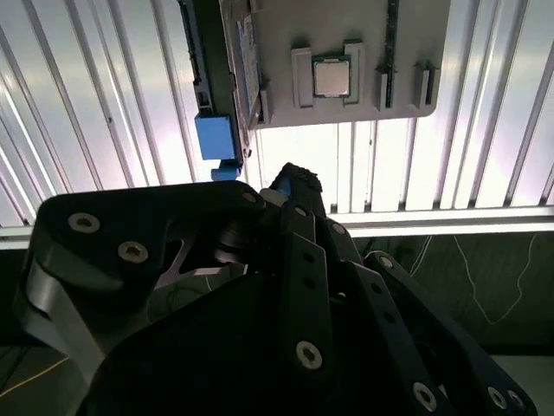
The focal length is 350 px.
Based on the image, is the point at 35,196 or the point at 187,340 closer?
the point at 187,340

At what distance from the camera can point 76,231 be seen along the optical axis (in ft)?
0.230

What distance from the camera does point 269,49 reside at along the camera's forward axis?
1.034 ft

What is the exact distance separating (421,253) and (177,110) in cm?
137.1

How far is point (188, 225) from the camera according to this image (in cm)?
9.4

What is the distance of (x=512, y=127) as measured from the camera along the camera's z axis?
0.351 m

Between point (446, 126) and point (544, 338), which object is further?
point (544, 338)

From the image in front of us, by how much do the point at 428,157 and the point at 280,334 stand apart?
358 mm

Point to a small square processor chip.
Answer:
(329, 78)

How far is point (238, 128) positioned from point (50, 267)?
149 millimetres

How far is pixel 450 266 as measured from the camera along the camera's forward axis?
4.973ft

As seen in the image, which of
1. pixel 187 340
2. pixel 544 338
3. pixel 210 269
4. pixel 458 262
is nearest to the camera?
pixel 187 340

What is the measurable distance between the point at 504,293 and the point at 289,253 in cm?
188.3

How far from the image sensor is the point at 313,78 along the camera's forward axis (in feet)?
1.064

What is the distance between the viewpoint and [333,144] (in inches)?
14.66

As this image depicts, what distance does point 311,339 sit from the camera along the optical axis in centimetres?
6.8

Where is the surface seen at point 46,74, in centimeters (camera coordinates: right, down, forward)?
(-23.4, -13.4, 34.7)

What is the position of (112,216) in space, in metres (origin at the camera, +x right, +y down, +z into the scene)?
(-0.037, 0.002, 0.078)
